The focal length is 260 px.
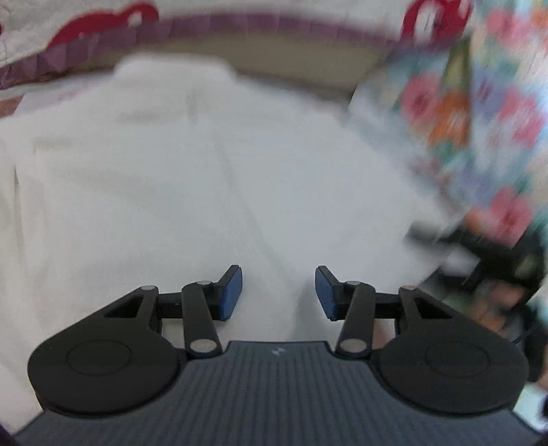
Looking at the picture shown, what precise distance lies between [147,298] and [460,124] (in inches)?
29.21

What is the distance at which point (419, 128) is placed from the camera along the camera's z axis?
53.6 cm

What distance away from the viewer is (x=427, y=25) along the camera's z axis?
35.2cm

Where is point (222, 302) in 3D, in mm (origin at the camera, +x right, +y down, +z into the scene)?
(-22, 36, 98)

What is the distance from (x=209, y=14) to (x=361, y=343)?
0.423m

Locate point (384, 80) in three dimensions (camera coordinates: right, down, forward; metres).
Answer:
(0.263, -0.327, 0.520)

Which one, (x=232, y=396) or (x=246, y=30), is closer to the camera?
(x=232, y=396)

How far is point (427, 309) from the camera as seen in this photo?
7.7 cm

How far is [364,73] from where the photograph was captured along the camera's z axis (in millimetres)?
485

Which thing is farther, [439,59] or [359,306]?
[439,59]

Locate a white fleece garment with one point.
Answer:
[192, 178]

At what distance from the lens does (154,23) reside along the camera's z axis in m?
0.262

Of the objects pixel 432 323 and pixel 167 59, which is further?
pixel 167 59

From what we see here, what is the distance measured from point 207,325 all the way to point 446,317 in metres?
0.080

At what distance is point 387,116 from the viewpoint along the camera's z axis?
0.500m

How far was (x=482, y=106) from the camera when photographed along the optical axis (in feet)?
1.505

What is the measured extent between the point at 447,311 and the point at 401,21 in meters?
0.534

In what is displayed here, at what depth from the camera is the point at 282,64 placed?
1.364 ft
